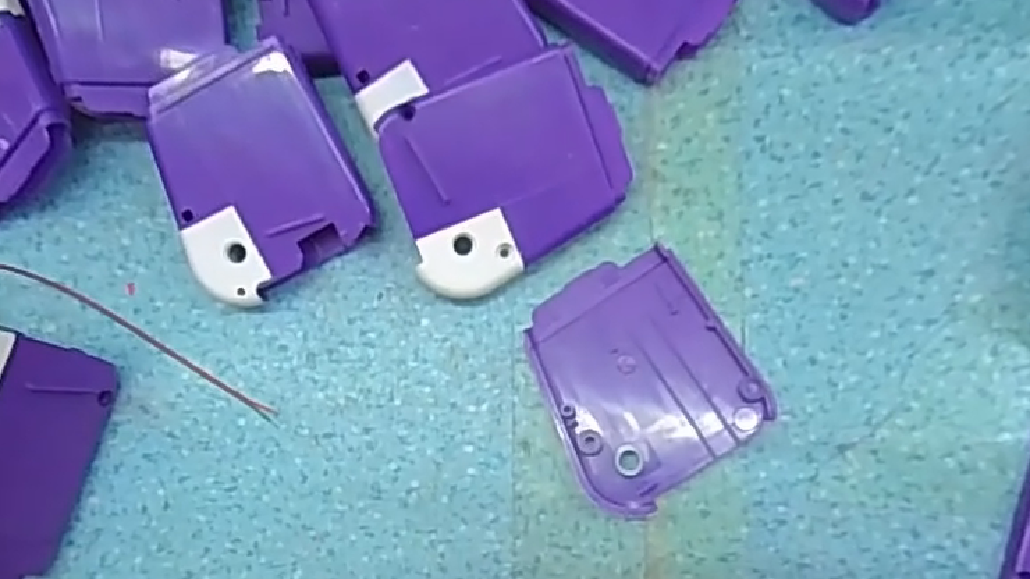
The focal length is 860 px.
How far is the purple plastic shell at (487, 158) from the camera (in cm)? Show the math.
Edges: (401, 212), (621, 130)
True span ≈ 6.2 cm
Span in pixels = √((621 − 401)² + (212 − 130)²) = 235 px
Depth = focal length × true span ÷ span in pixels = 860 × 6.2 ÷ 235 = 22.7 cm
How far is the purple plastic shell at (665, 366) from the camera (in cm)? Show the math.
Edges: (567, 284), (702, 471)
True span ≈ 6.2 cm
Span in pixels = √((702 − 567)² + (471 − 284)²) = 231 px
Depth = focal length × true span ÷ span in pixels = 860 × 6.2 ÷ 231 = 23.1 cm
